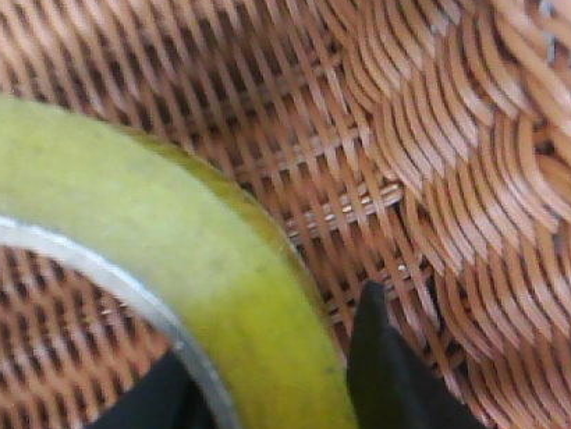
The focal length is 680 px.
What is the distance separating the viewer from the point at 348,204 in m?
0.178

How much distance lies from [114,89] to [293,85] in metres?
0.048

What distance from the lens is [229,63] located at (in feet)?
0.602

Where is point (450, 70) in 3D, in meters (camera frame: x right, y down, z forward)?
(0.035, -0.031, 0.144)

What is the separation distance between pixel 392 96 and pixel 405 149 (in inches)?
0.52

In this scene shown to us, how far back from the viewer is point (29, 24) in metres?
0.192

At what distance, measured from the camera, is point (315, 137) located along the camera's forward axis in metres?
0.180

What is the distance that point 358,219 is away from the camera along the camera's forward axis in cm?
17.6

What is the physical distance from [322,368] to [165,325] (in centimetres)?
2.1

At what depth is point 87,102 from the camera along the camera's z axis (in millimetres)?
189

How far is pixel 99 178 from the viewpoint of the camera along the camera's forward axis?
0.082 m

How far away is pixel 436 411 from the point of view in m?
0.084

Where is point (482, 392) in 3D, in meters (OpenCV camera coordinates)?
(0.048, 0.043, 0.166)

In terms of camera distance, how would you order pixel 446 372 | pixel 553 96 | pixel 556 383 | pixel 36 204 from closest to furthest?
pixel 36 204 < pixel 553 96 < pixel 556 383 < pixel 446 372

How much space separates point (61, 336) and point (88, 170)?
11.4 centimetres

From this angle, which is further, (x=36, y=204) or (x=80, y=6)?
(x=80, y=6)

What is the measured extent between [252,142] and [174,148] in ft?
0.251

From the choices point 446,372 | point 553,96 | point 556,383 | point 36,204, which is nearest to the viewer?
point 36,204

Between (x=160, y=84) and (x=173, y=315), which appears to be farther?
(x=160, y=84)

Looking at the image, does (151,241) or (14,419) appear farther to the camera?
(14,419)

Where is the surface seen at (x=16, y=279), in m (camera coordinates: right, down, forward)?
(-0.072, 0.017, 0.186)

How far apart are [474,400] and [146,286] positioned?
115 mm

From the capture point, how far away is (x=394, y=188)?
0.174 meters
